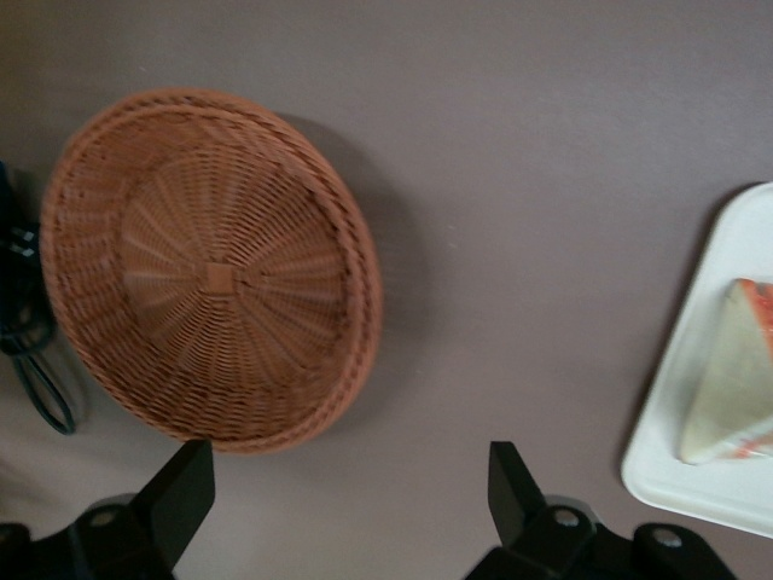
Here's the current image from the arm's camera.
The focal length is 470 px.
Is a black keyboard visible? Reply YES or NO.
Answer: NO
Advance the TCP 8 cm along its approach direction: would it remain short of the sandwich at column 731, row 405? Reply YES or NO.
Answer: YES
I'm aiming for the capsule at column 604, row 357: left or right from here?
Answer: not in frame
